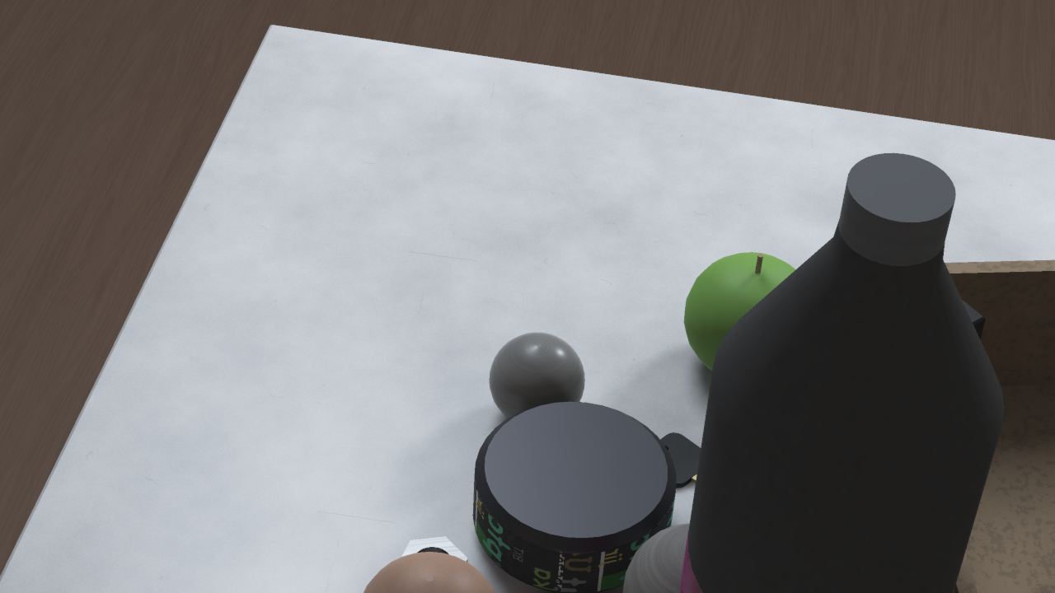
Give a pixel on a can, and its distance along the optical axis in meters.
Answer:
(571, 495), 0.843 meters

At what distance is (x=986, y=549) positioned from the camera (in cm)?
87.3

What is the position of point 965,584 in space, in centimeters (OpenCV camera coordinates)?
(16.4, 10.8, 76.5)

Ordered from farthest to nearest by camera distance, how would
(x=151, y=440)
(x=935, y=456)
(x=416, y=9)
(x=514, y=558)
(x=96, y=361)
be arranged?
(x=416, y=9) → (x=96, y=361) → (x=151, y=440) → (x=514, y=558) → (x=935, y=456)

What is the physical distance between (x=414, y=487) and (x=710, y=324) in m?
0.151

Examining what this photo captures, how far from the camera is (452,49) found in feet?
7.065

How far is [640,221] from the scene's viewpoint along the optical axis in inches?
40.39

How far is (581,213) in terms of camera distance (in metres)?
1.029

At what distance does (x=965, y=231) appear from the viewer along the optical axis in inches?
40.60

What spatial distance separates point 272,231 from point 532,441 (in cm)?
21.4

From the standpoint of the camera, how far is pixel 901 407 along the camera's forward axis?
1.896 feet

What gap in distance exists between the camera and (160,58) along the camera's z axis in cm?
211.8

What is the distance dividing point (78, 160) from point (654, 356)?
116.1 centimetres

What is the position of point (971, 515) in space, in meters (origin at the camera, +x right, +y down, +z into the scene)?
(0.135, 0.066, 0.619)

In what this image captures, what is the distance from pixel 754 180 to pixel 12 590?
0.433 m

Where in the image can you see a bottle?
(850, 411)

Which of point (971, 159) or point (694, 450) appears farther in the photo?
point (971, 159)

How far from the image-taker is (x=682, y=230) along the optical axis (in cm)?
102.3

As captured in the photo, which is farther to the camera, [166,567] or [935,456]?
[166,567]
